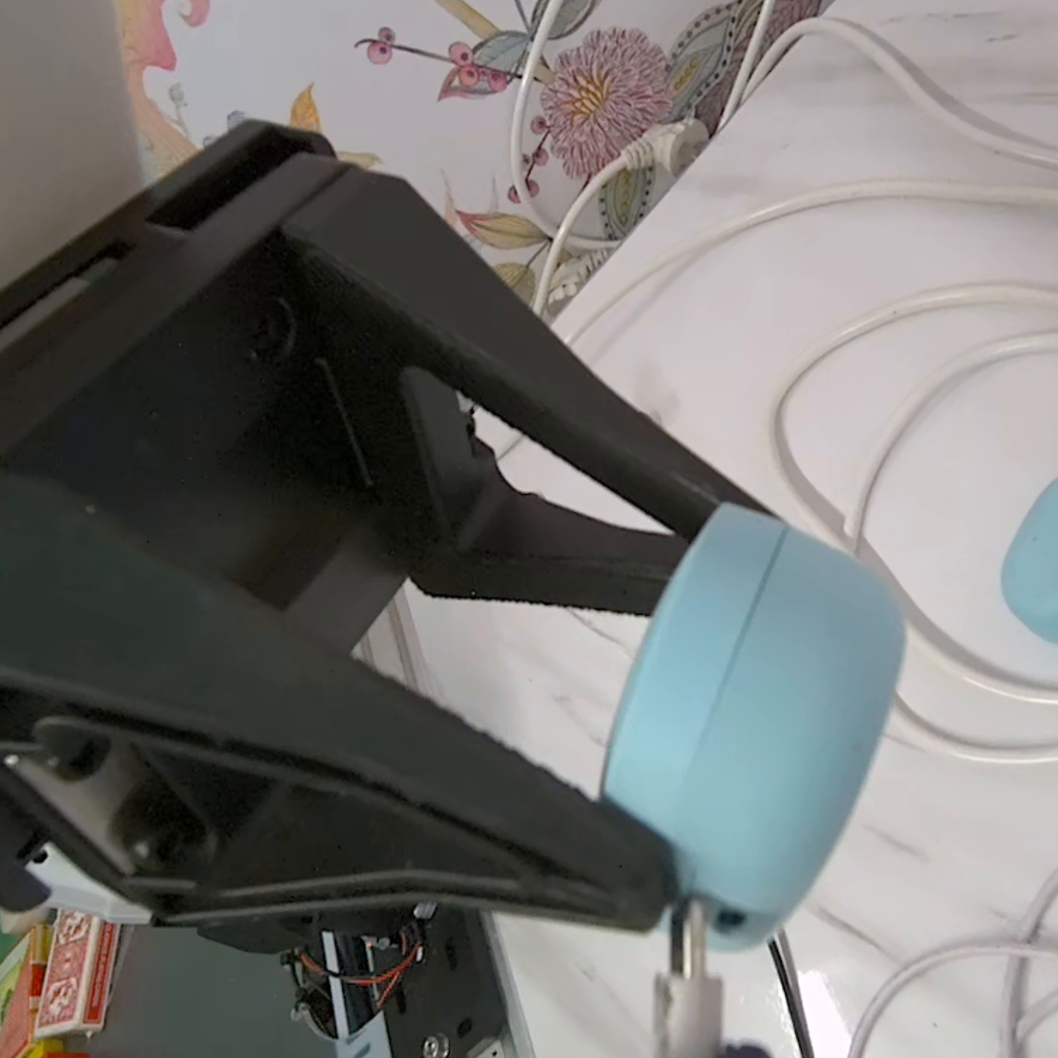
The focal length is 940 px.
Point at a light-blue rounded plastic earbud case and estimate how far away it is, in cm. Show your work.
Pixel: (753, 708)
Opposite edges: (626, 687), (865, 780)
Apparent span = √((865 − 626)² + (780 − 687)²) = 256 px
Physical span ≈ 2.6 cm
Distance from the camera = focal length × physical span ÷ apparent span = 940 × 2.6 ÷ 256 = 9.5 cm
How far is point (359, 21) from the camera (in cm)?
53.9
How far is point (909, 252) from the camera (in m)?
0.451
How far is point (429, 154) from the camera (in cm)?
60.0
